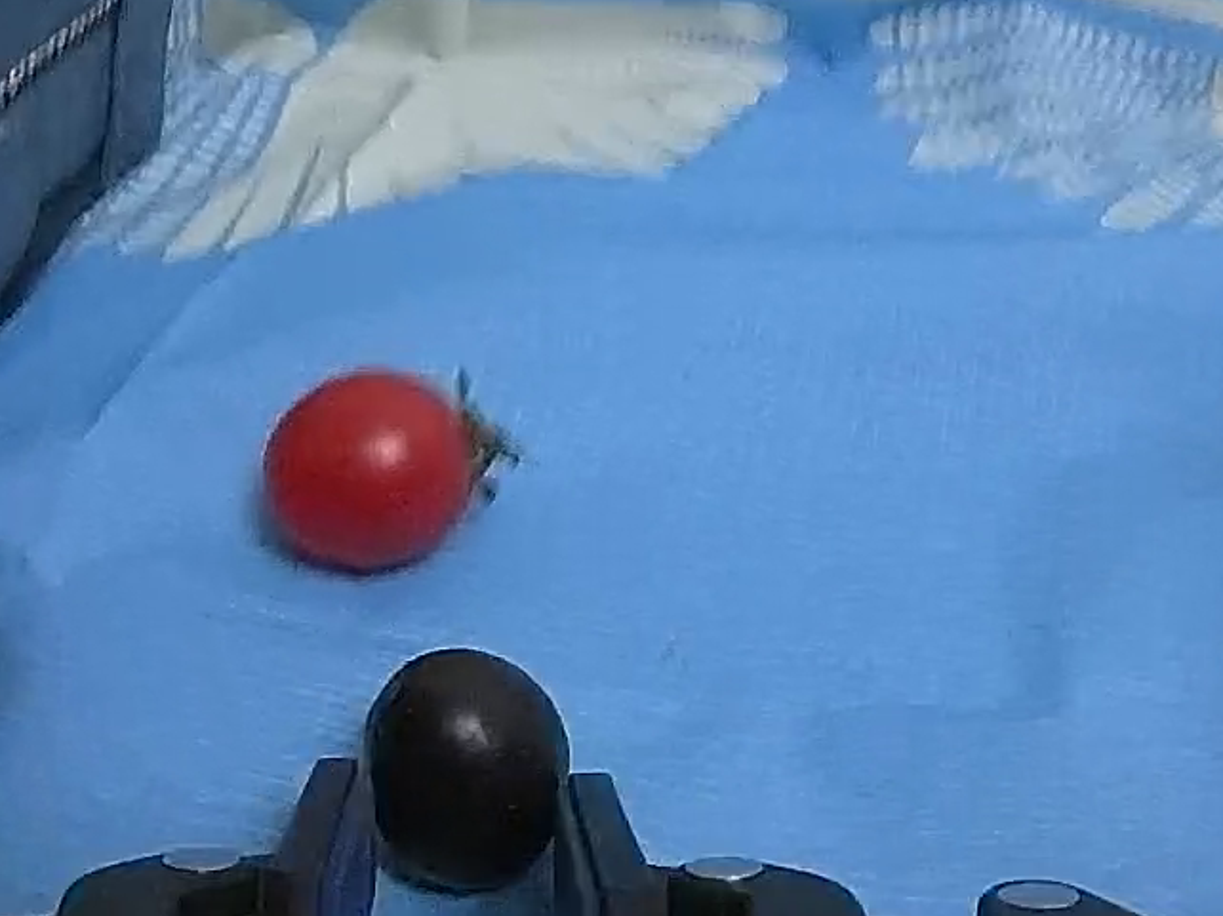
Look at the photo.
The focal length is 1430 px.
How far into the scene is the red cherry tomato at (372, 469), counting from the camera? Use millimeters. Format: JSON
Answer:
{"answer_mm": 213}
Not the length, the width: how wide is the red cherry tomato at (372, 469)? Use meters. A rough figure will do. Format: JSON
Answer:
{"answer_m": 0.04}
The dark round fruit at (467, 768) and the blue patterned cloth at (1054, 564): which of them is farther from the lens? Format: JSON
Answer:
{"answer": "blue patterned cloth"}
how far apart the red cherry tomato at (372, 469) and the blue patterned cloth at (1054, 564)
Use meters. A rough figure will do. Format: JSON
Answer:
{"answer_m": 0.11}
